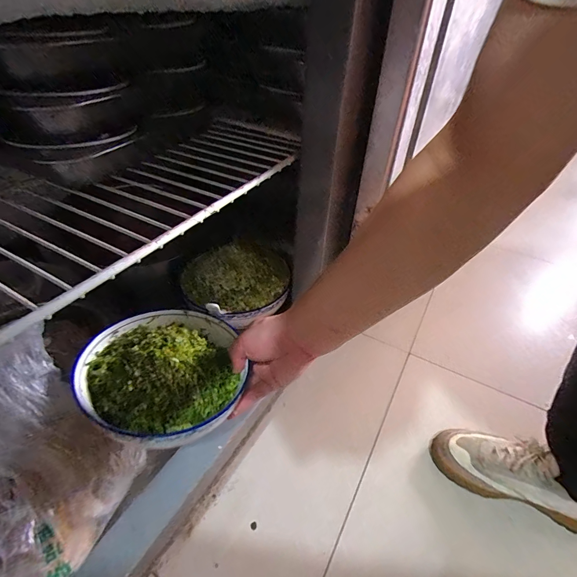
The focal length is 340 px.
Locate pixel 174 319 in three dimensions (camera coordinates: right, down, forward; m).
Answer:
(-0.167, 0.046, 0.503)

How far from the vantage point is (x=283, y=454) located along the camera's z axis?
636mm

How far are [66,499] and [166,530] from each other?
125 mm

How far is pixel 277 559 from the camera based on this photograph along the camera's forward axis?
20.87 inches

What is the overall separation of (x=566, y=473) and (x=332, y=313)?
0.448 meters

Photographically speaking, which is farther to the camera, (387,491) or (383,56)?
(387,491)

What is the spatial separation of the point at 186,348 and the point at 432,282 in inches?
11.65

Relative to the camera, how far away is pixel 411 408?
0.731 meters

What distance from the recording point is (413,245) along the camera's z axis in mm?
317

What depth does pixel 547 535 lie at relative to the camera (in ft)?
1.862

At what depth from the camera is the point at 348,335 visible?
389 mm

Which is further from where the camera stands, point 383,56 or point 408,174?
point 383,56

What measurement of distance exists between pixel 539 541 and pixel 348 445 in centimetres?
33.1

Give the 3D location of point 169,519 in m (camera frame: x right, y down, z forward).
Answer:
(-0.141, 0.275, 0.410)

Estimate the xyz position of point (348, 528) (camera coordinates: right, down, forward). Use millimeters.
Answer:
(98, 392, 560)

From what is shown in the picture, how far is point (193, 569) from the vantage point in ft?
1.686

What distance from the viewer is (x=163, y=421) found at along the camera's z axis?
0.374 metres

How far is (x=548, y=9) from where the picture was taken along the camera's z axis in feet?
0.592

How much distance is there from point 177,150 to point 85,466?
390 millimetres

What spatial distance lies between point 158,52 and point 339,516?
706mm

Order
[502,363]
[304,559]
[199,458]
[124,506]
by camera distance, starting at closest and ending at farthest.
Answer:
[124,506], [199,458], [304,559], [502,363]

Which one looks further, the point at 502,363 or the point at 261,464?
the point at 502,363

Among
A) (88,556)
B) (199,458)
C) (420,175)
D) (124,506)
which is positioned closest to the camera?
(420,175)
